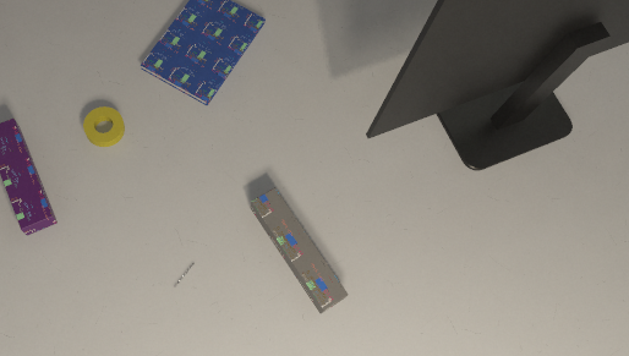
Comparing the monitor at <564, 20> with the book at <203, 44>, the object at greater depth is the book.
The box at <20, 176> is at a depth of 100.1 cm.
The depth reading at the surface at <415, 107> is 95.5 cm.
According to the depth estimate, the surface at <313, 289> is 101.0 cm from the camera.
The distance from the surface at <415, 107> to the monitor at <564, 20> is 21.9 cm.
